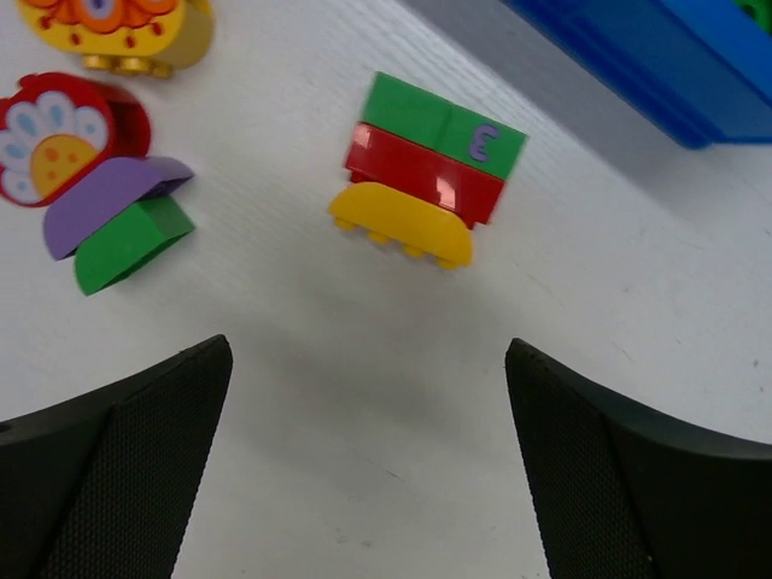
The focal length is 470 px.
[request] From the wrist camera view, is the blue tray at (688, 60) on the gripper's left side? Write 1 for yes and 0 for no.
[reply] 0
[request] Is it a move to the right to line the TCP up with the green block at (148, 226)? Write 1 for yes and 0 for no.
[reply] 0
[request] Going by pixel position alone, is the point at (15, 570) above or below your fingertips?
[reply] The point at (15, 570) appears below the fingertips in the picture.
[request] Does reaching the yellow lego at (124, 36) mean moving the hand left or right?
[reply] My answer: left.
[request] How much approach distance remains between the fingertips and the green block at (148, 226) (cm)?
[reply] Approximately 6.6 cm.
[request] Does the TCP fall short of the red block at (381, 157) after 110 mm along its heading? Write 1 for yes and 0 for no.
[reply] 0
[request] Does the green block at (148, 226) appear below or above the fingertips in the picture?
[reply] In the picture, the green block at (148, 226) is above the fingertips.
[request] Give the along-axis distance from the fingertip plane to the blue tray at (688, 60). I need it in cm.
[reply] 6.8 cm or so.
